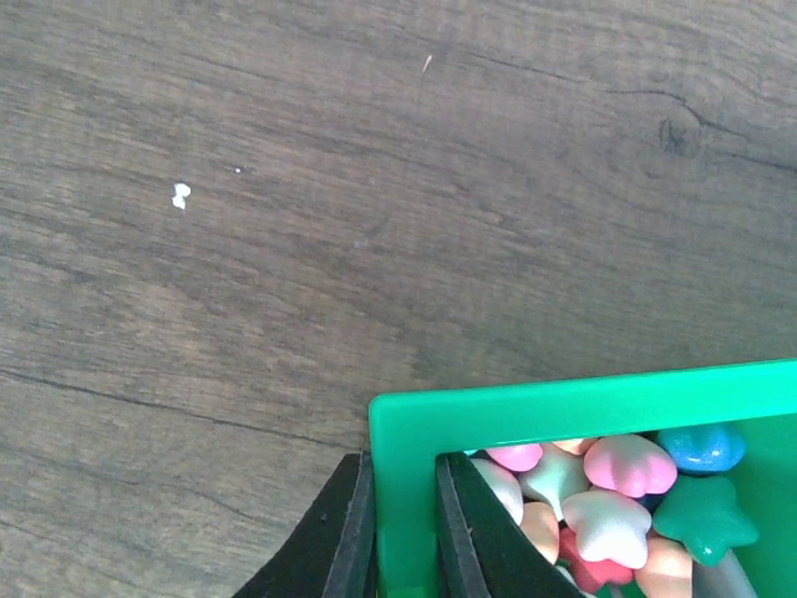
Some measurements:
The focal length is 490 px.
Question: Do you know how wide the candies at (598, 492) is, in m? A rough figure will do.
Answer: 0.02

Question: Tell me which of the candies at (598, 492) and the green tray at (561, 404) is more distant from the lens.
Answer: candies

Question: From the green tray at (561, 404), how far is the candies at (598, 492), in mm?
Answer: 69

